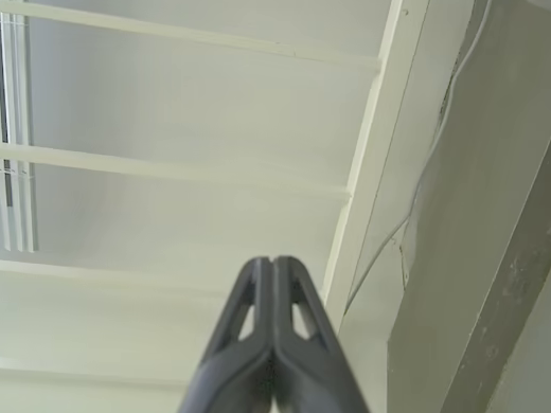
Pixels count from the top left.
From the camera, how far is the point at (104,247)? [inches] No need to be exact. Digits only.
40
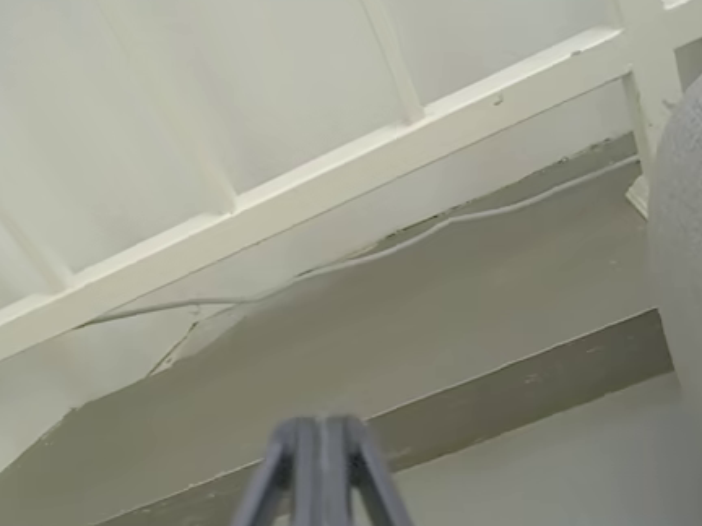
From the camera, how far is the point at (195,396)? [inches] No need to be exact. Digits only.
34
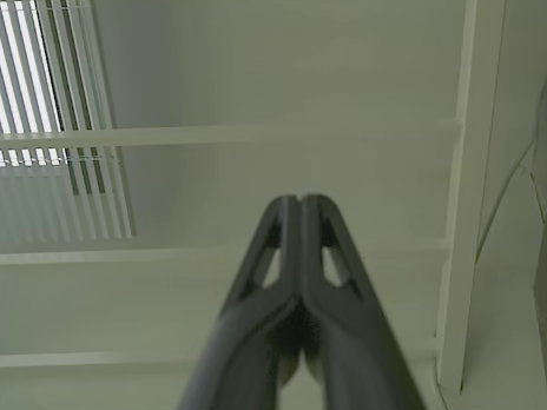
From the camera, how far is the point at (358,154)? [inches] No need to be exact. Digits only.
40
